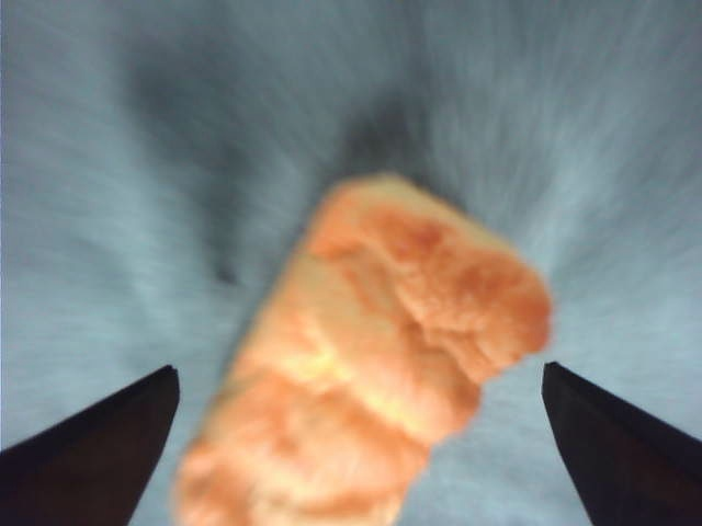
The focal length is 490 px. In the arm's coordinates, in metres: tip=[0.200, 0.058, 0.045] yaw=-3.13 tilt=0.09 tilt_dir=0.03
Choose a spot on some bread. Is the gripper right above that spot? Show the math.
Bread: pixel (400, 306)
Going straight down, the gripper lands at: (363, 380)
Error right in the picture: about 0.008 m
Error up in the picture: about 0.023 m
Picture right, in the arm's axes = (cos(yaw), sin(yaw)) = (cos(-3.13), sin(-3.13)) = (-1.000, -0.012)
Picture up, in the arm's axes = (-sin(yaw), cos(yaw)) = (0.012, -1.000)
Move = error right * picture right + error up * picture up = 0.008 * (-1.000, -0.012) + 0.023 * (0.012, -1.000) = (-0.008, -0.023) m
Target = tip + move = (0.200, 0.058) + (-0.008, -0.023) = (0.192, 0.035) m
Distance to move = sqrt((-0.008)^2 + (-0.023)^2) = 0.024 m
Lined up (within 0.02 m)? 0.024 >= 0.02, so no
